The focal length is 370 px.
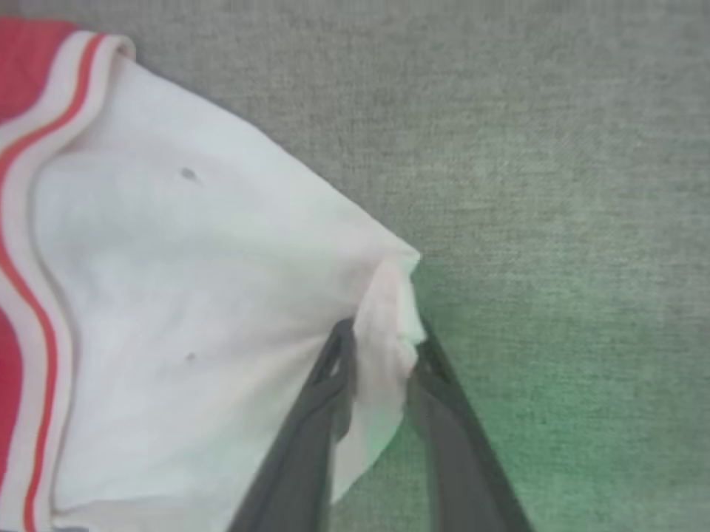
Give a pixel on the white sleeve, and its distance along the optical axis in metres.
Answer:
(195,281), 0.095 metres

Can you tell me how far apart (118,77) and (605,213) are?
0.400 ft

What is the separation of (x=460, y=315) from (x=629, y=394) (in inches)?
1.76

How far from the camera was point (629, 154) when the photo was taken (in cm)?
8.0

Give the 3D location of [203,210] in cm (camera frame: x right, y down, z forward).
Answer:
(-3.7, -1.3, 9.2)

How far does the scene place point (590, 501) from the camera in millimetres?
90

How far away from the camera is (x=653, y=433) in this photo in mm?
85

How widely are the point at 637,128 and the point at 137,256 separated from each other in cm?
12.5

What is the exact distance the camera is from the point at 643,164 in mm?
80

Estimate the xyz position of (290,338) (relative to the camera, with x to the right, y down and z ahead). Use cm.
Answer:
(-1.7, 1.9, 9.6)

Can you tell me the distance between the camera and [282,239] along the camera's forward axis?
9.1 centimetres

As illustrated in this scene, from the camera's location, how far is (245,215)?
0.091 m

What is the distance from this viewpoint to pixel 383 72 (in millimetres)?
88

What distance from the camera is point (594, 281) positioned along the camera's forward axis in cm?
8.4

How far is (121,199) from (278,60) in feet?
0.171
